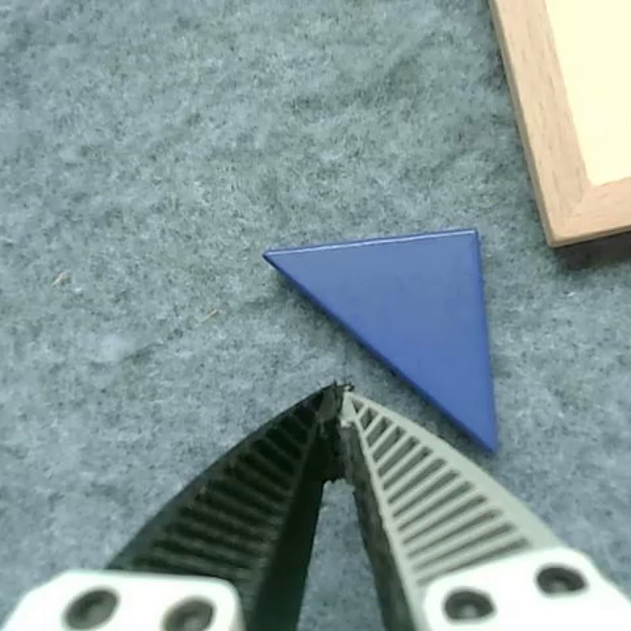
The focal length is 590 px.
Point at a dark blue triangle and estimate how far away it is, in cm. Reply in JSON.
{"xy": [406, 295], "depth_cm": 12.3}
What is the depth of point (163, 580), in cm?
7.3
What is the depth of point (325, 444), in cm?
11.5
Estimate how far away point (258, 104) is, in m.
0.14
